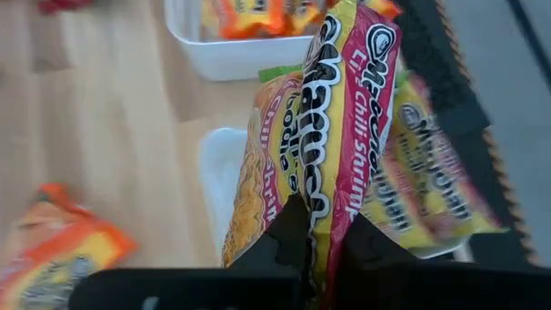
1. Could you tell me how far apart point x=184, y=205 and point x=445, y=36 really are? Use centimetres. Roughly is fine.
I'd say 149 centimetres.
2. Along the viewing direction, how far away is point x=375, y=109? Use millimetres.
Looks like 101 millimetres.
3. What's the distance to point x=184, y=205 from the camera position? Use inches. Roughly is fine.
12 inches.
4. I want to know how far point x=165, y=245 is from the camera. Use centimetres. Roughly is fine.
I'd say 28 centimetres.
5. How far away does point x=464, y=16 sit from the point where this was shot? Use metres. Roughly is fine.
Roughly 1.38 metres.
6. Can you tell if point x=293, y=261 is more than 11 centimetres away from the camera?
No
